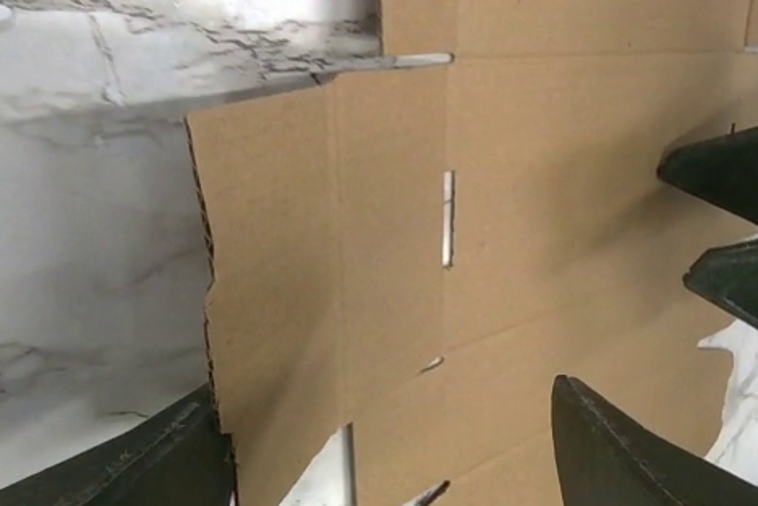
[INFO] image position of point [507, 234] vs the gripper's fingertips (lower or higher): higher
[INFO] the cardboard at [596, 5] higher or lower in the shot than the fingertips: higher
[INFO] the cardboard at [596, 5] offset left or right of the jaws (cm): right: 6
